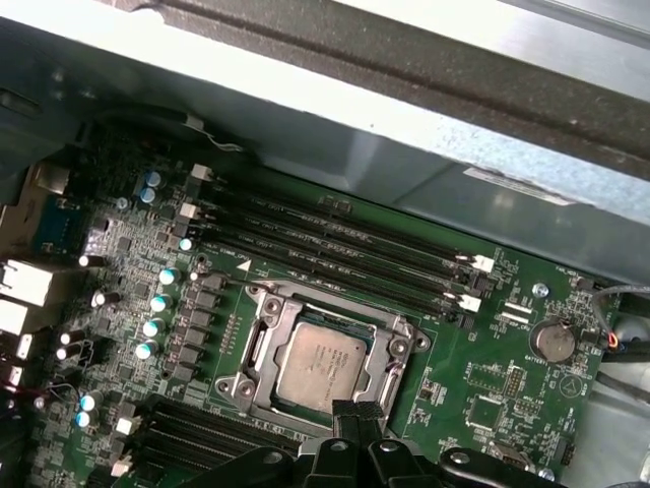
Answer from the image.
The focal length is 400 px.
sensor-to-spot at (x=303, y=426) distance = 21.5 cm
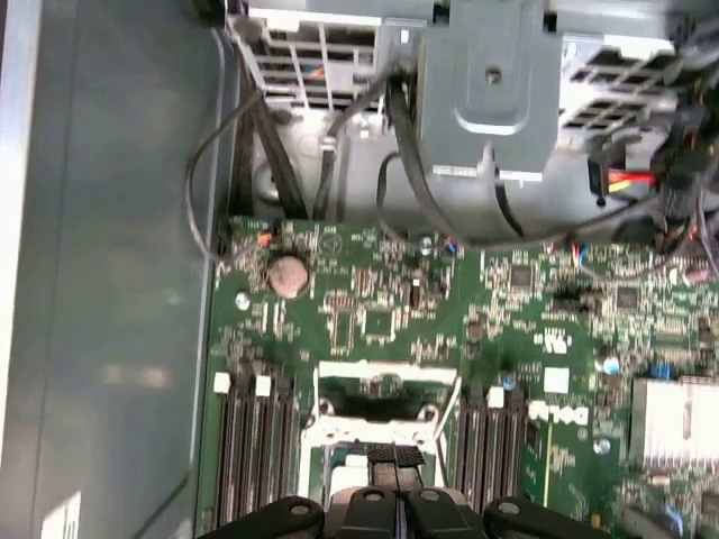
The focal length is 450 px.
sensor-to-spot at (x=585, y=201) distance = 25.1 cm
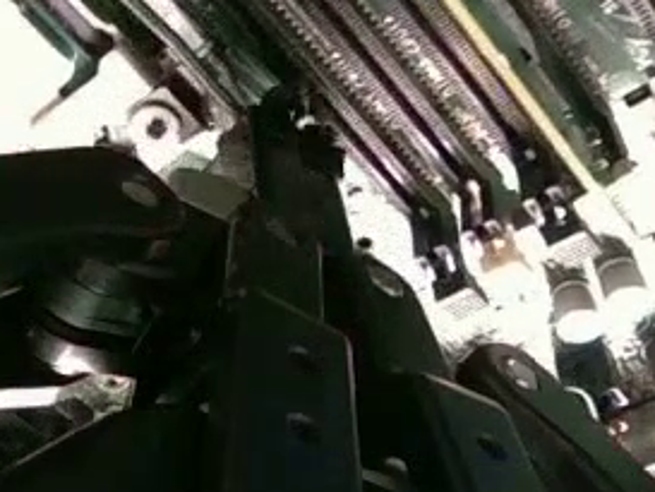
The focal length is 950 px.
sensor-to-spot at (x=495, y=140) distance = 15.7 cm
